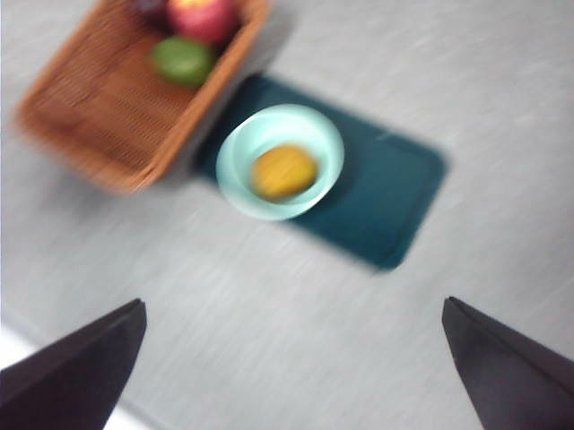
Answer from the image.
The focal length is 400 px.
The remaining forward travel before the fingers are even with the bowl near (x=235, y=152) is 32.4 centimeters.
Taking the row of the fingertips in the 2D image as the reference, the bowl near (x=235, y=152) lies above it.
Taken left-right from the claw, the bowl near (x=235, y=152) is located 6.3 centimeters to the left.
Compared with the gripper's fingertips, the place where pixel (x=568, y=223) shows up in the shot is higher.
